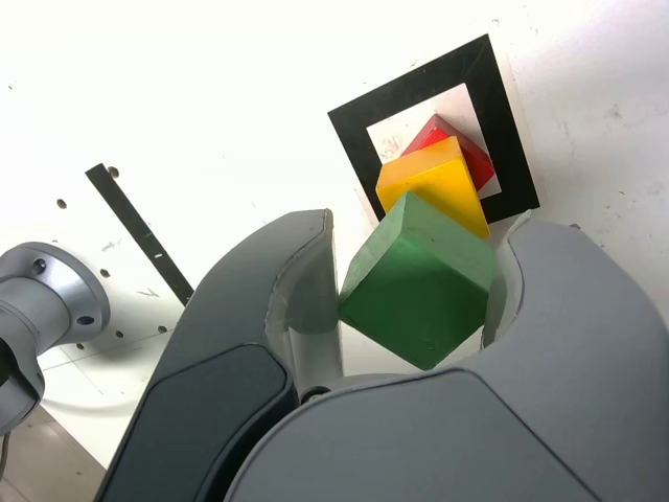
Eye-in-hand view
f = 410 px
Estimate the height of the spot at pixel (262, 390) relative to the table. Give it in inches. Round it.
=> 8
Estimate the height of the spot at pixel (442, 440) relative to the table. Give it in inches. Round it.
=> 9
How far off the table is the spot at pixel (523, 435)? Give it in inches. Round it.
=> 8
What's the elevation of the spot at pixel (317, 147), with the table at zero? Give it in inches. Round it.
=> 0
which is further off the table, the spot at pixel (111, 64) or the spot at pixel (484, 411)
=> spot at pixel (484, 411)
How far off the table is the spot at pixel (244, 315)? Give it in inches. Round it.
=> 8
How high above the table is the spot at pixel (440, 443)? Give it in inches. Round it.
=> 9
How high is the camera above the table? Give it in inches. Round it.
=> 10
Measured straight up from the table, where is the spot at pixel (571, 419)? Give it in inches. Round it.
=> 8
